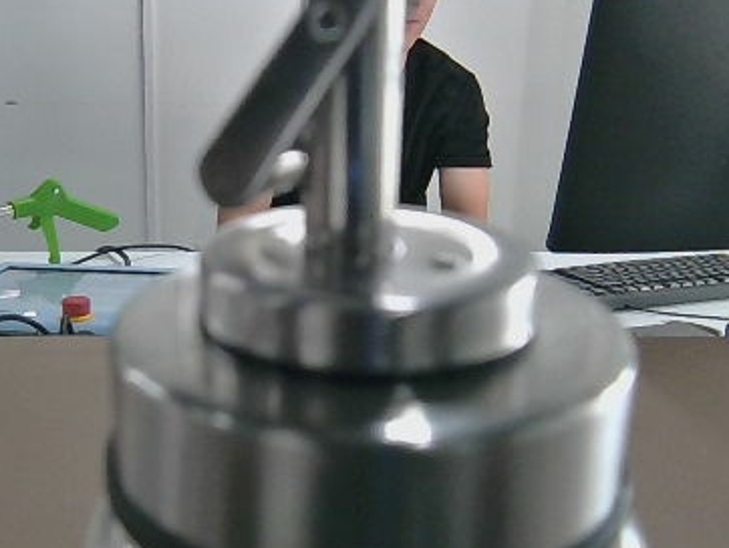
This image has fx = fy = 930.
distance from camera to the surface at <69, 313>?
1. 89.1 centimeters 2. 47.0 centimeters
1. 89.1 centimeters
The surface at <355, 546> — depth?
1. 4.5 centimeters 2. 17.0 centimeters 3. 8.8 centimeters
2. 17.0 centimeters
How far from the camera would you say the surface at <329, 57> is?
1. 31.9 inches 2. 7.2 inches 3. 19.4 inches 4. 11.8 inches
2. 7.2 inches
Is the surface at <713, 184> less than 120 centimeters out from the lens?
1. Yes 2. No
1. Yes
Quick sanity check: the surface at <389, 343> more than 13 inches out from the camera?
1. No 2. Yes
1. No
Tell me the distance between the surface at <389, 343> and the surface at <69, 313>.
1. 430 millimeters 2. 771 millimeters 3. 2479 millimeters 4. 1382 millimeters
2. 771 millimeters
